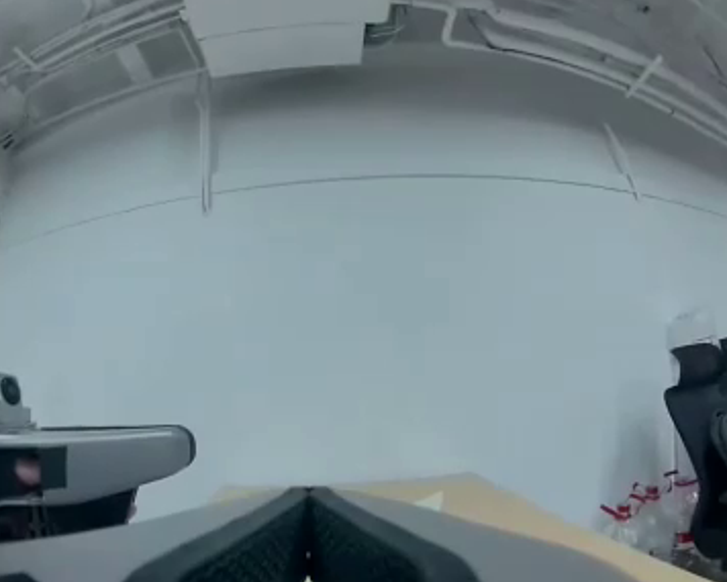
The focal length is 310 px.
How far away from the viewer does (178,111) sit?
157.0 cm

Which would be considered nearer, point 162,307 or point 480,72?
point 162,307

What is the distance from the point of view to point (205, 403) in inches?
43.24

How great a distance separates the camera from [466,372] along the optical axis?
4.150ft

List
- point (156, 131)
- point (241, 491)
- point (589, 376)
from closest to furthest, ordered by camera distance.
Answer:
1. point (241, 491)
2. point (589, 376)
3. point (156, 131)

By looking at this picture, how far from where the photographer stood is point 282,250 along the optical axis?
134.4cm

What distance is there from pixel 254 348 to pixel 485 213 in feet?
4.138

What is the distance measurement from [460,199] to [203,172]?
129.2 centimetres

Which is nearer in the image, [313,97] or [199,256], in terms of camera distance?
[199,256]

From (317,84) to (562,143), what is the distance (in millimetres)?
1538

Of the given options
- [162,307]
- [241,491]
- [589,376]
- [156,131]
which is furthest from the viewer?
[156,131]

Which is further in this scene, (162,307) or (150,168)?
(150,168)

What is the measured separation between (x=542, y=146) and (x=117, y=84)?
2.709m

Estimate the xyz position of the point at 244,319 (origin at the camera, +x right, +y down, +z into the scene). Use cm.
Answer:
(-50.1, 11.6, 122.7)

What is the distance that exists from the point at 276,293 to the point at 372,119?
1.130 meters

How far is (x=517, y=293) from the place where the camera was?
1404 mm

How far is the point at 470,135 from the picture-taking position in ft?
5.532

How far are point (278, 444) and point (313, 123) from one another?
5.368 feet

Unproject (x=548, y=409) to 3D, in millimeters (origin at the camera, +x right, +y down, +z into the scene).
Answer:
(842, 500, 1252)

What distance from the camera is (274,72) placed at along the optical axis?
1.763 m

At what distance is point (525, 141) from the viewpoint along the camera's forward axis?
1727 mm

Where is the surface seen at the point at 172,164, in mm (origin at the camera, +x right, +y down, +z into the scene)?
(-1009, -727, 1443)

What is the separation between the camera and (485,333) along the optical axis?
52.20 inches
